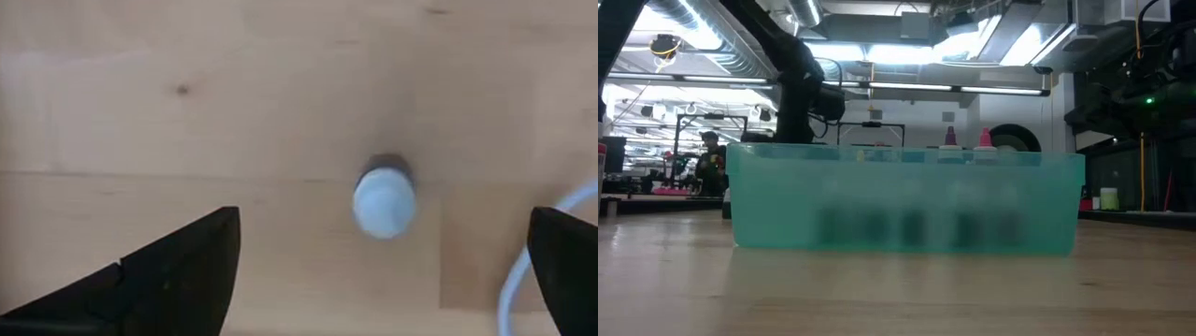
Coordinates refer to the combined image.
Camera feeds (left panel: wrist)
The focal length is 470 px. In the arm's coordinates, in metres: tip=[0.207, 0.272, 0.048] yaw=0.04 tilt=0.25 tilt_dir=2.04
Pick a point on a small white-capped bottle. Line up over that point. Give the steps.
Small white-capped bottle: pixel (381, 200)
Where the gripper would land: (372, 207)
Gap right in the picture ~ 0.002 m
Gap up in the picture ~ 0.003 m
Picture right, in the arm's axes = (cos(yaw), sin(yaw)) = (cos(0.04), sin(0.04)) = (0.999, 0.040)
Picture up, in the arm's axes = (-sin(yaw), cos(yaw)) = (-0.040, 0.999)
Move = gap right * picture right + gap up * picture up = 0.002 * (0.999, 0.040) + 0.003 * (-0.040, 0.999) = (0.002, 0.003) m
Goal = tip + move = (0.207, 0.272) + (0.002, 0.003) = (0.209, 0.275) m
Length of the move = sqrt(0.002**2 + 0.003**2) = 0.004 m
Lined up already (within 0.02 m)? 0.004 < 0.02, so yes
